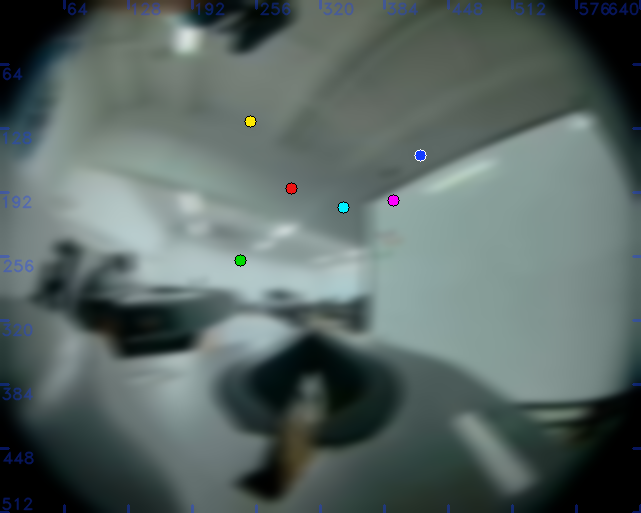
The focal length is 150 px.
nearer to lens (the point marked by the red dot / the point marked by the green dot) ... point marked by the red dot
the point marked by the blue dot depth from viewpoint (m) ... 2.1
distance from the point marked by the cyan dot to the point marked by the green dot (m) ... 5.2
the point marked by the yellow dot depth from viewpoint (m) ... 1.7
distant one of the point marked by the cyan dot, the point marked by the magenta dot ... point marked by the cyan dot
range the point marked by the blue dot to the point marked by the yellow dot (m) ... 2.9
